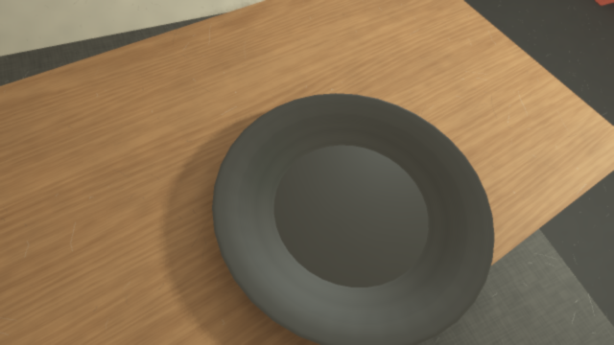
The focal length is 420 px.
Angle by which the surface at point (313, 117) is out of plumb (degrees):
68
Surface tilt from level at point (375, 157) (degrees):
1
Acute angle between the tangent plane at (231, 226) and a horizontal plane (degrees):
22
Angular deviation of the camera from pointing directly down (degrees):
32
